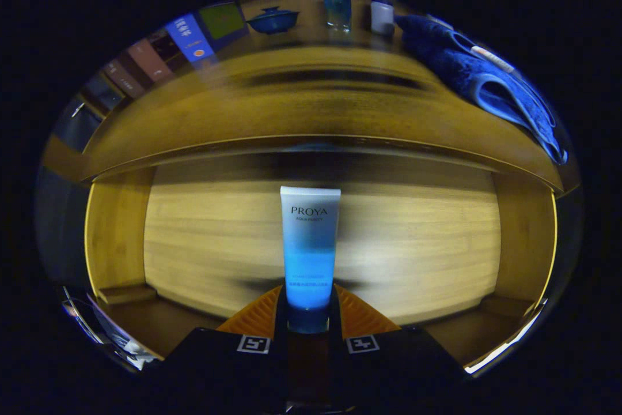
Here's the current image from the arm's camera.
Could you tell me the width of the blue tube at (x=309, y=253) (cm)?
About 3 cm
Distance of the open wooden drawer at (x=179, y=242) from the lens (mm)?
About 185 mm
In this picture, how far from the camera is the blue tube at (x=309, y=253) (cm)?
About 11 cm
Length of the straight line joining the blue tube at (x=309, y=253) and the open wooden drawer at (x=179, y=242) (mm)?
About 173 mm
